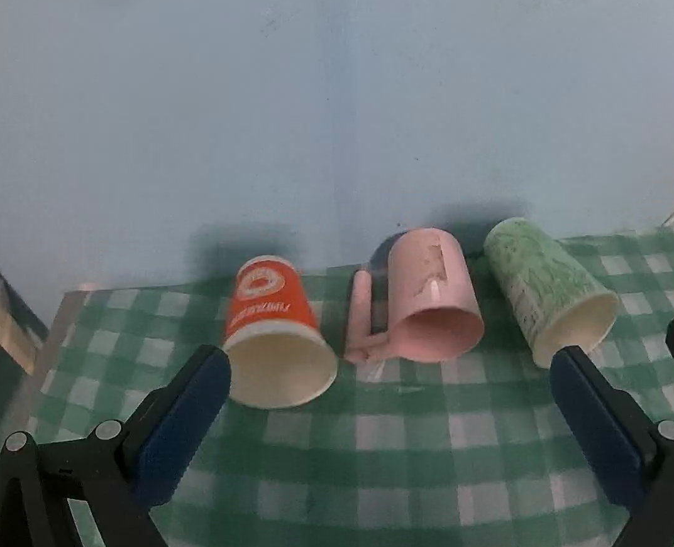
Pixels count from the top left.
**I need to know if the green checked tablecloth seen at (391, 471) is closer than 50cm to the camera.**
Yes

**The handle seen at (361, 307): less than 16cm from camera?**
No

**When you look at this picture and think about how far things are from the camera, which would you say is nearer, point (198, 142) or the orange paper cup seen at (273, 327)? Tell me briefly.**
The orange paper cup seen at (273, 327) is the nearer one.

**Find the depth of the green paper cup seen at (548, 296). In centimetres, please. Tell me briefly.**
The green paper cup seen at (548, 296) sits about 25.9cm away.

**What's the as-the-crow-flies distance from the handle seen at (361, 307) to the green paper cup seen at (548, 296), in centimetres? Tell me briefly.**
It's about 15.7cm.

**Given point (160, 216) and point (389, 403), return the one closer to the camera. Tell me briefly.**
Point (389, 403).

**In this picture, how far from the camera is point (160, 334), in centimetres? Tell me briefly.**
Estimated at 35.2cm.

